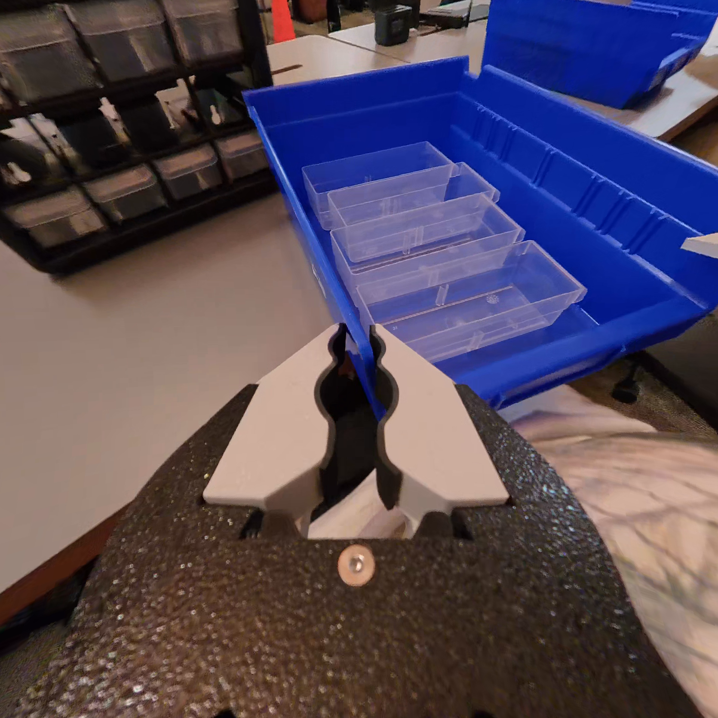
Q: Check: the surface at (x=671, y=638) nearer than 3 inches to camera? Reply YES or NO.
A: NO.
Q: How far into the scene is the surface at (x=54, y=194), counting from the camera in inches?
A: Approximately 9.6 inches.
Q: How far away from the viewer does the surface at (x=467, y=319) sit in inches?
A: Approximately 9.0 inches.
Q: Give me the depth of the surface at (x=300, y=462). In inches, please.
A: Approximately 2.8 inches.
